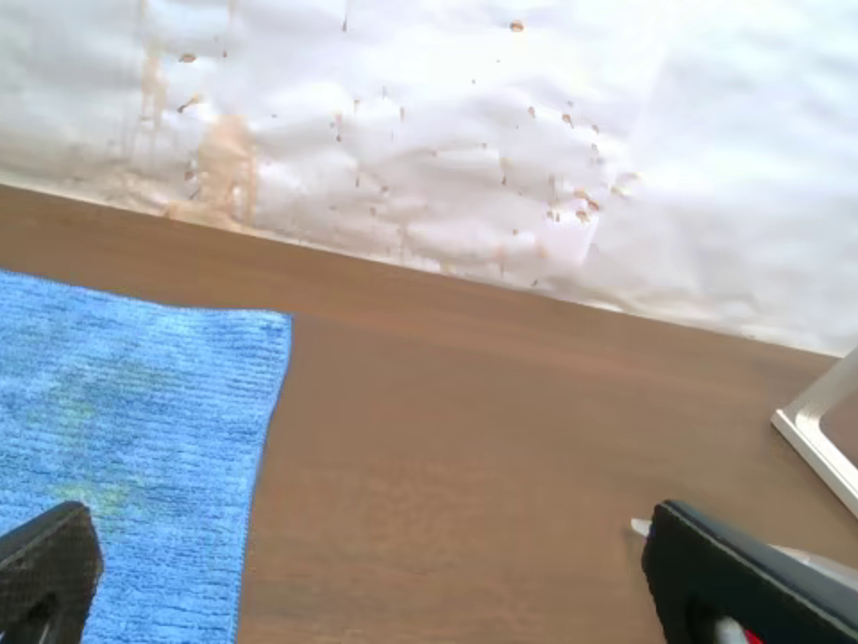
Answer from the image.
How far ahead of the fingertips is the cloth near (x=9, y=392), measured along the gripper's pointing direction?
Approx. 199 millimetres.
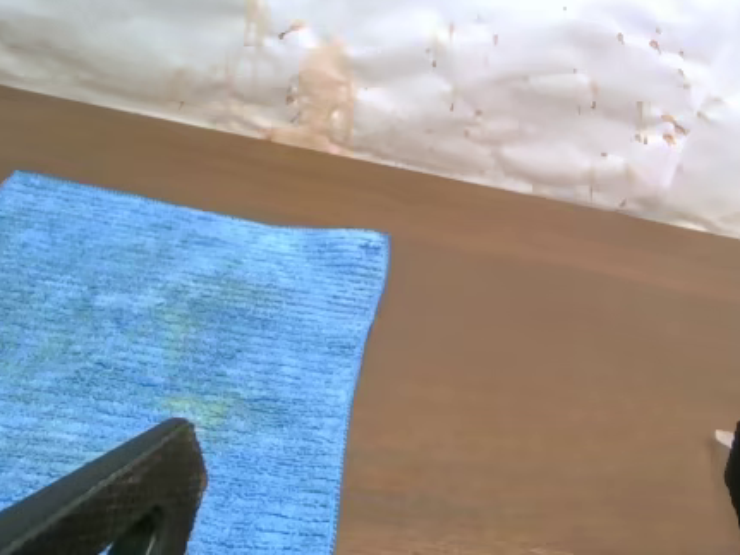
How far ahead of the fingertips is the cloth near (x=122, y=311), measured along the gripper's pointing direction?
Approx. 198 millimetres.
